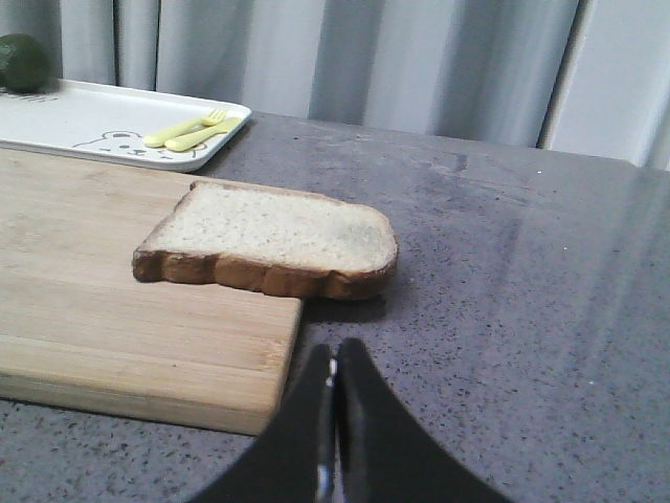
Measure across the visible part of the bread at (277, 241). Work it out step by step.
Real span ~ 13.6 cm
Edges: (155, 228), (396, 254)
Span in the image = sqrt((396 - 155)**2 + (254 - 228)**2) = 242 px
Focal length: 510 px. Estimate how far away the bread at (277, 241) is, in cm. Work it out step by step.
Depth = focal length * real span / span in the image = 510 * 13.6 / 242 = 28.7 cm
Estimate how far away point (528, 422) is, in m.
0.231
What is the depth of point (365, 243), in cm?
30.4
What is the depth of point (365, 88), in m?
0.725
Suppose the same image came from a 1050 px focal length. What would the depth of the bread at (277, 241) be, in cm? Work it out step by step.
Depth = focal length * real span / span in the image = 1050 * 13.6 / 242 = 59.0 cm
